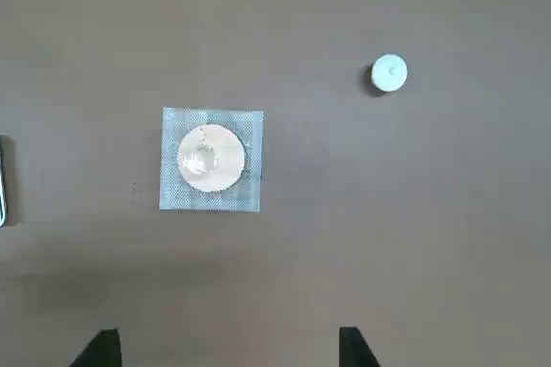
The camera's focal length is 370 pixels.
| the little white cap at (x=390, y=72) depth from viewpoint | 54.0 cm |
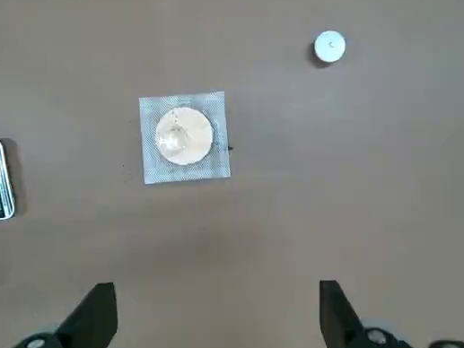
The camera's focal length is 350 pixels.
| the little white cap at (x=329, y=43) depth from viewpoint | 58.7 cm |
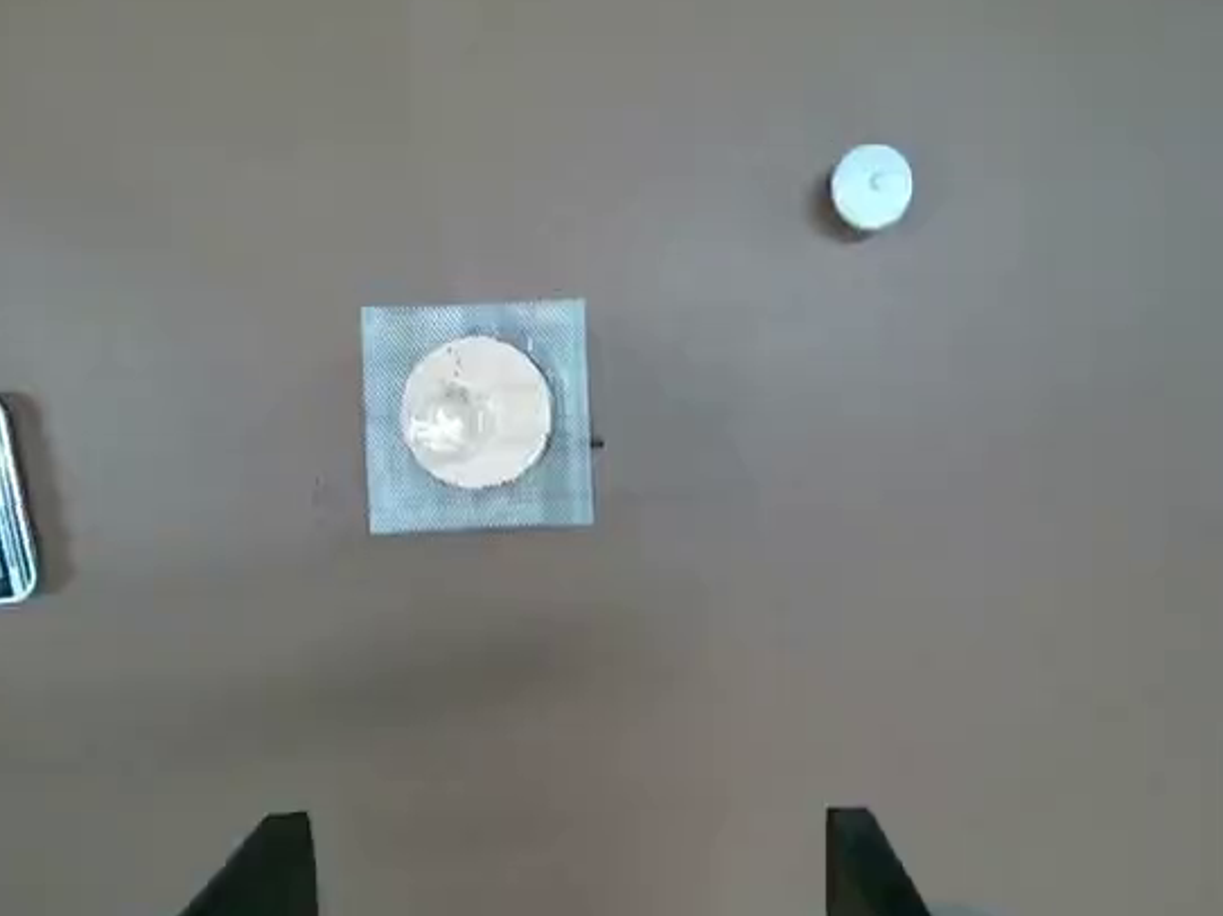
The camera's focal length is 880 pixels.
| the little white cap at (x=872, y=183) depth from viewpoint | 55.6 cm |
